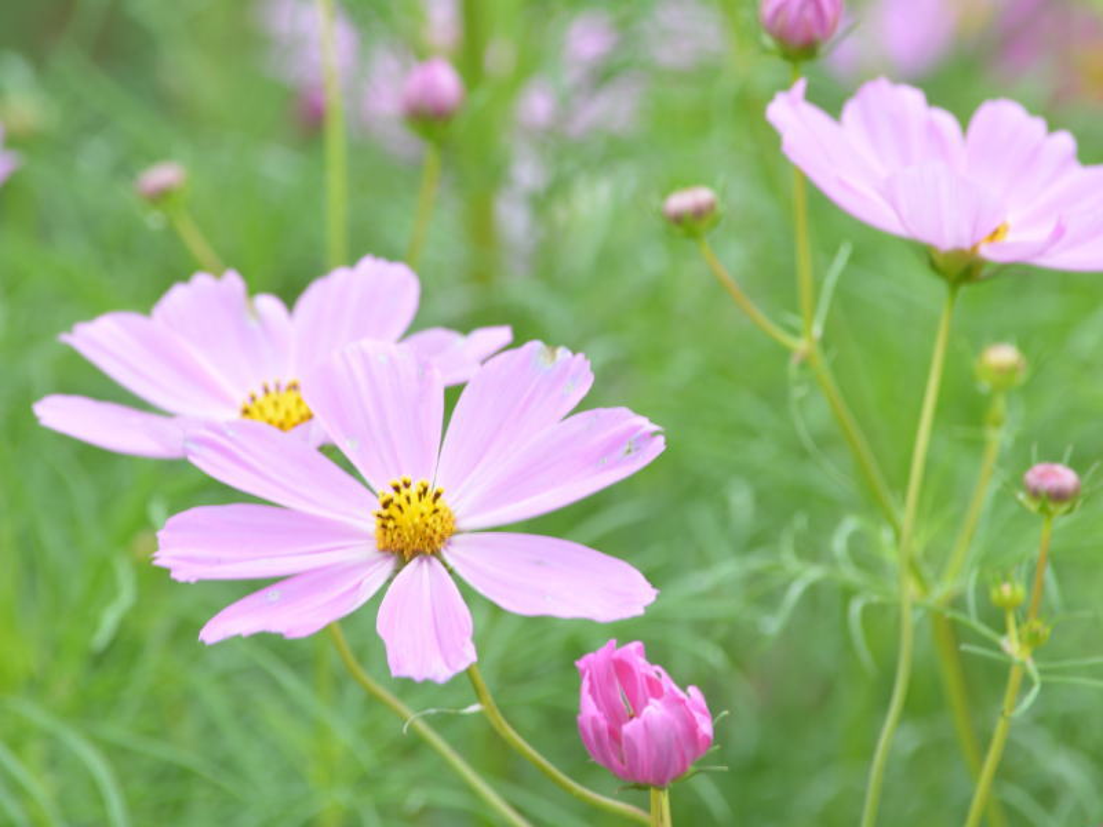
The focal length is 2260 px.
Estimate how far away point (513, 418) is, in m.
0.34
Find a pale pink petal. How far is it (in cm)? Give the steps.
Position in the image: (255, 542)
Opposite edges: (159, 545), (374, 542)
Size in the image = √((374 − 159)² + (545 − 542)²) = 215 px
True size ≈ 3.1 cm
Distance = focal length × true size ÷ size in the image = 2260 × 3.1 ÷ 215 = 32.6 cm
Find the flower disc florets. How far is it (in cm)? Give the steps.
Position in the image: (412, 518)
Opposite edges: (375, 524), (454, 514)
Size in the image = √((454 − 375)² + (524 − 514)²) = 80 px
True size ≈ 1.2 cm
Distance = focal length × true size ÷ size in the image = 2260 × 1.2 ÷ 80 = 33.9 cm
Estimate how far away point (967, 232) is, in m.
0.36
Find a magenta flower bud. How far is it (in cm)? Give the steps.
Position in the image: (640, 717)
Opposite edges: (585, 656), (687, 769)
Size in the image = √((687 − 585)² + (769 − 656)²) = 152 px
True size ≈ 2.1 cm
Distance = focal length × true size ÷ size in the image = 2260 × 2.1 ÷ 152 = 31.2 cm
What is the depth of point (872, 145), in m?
0.39
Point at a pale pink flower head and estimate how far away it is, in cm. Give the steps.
Position in the image: (415, 503)
Opposite edges: (159, 549), (659, 450)
Size in the image = √((659 − 159)² + (549 − 450)²) = 510 px
True size ≈ 7.5 cm
Distance = focal length × true size ÷ size in the image = 2260 × 7.5 ÷ 510 = 33.2 cm
